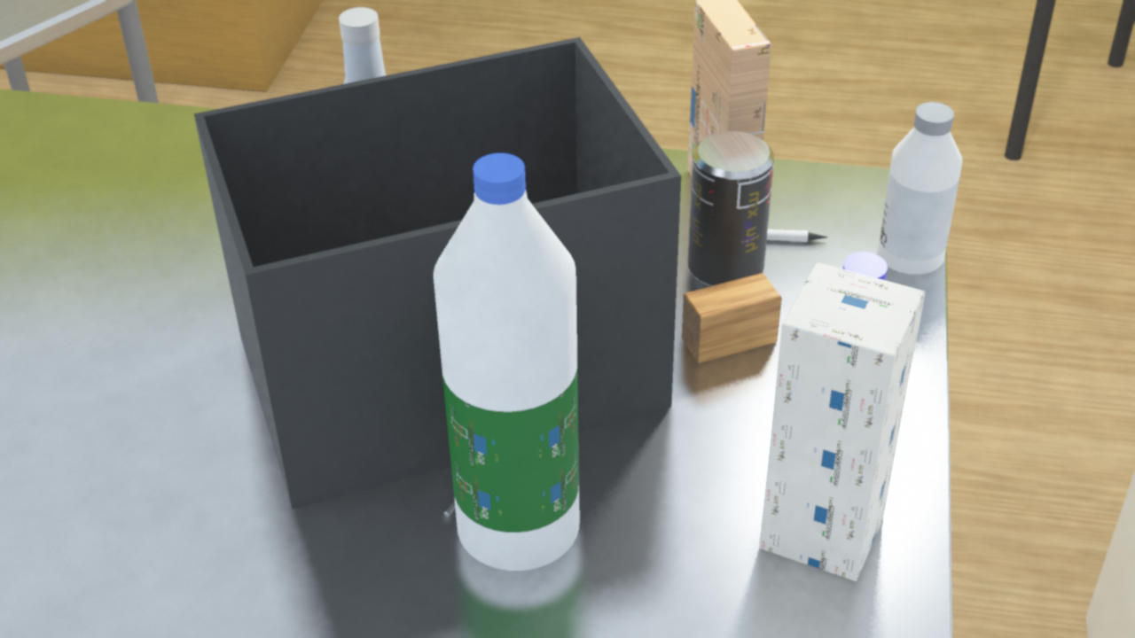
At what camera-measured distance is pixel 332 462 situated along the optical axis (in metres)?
1.08

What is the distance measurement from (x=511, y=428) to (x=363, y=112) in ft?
1.02

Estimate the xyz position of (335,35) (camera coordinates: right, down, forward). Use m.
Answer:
(-0.437, -0.534, 2.830)

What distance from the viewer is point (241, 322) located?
1158mm

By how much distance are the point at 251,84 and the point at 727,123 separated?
1582 mm

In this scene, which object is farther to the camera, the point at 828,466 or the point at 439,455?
the point at 439,455

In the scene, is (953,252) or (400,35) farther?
(400,35)

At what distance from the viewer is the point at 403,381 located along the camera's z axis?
3.460ft

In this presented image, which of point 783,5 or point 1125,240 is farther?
point 783,5

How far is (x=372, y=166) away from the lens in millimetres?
1170

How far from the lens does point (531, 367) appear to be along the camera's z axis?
3.039ft

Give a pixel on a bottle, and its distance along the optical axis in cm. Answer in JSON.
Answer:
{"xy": [921, 193], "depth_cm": 123.4}

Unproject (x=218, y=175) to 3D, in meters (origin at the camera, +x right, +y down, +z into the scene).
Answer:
(-0.240, -0.099, 1.034)

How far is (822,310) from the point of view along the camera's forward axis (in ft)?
3.06

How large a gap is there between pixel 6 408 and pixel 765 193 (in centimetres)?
62.8

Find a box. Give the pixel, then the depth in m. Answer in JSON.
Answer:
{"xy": [837, 416], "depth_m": 0.949}

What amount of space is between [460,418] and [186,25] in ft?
6.04

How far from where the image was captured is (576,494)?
1.04m

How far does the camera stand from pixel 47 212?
4.515 ft
